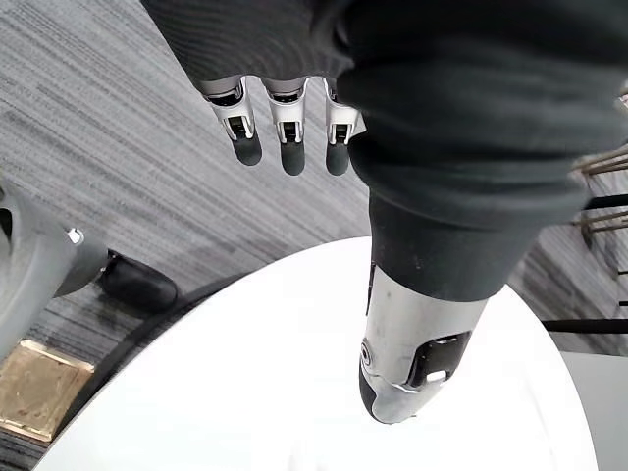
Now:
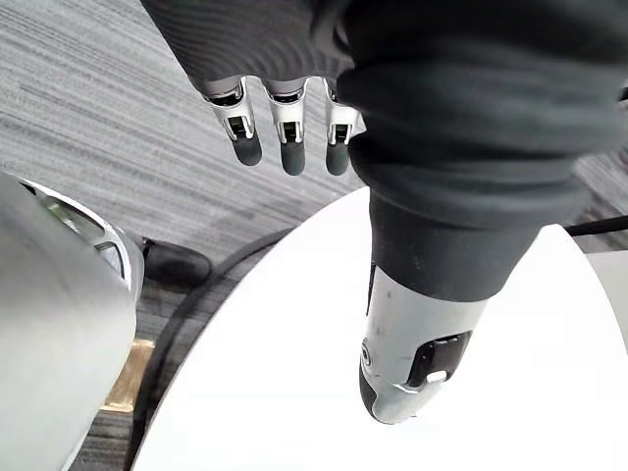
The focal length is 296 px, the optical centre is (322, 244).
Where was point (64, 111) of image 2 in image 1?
[73, 117]
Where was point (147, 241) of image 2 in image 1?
[117, 256]
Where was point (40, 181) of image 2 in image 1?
[27, 177]
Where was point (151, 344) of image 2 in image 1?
[91, 369]
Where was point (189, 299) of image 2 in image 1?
[145, 326]
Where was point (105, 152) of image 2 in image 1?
[102, 162]
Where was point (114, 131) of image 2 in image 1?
[116, 145]
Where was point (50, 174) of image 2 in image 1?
[40, 172]
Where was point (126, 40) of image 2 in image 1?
[152, 68]
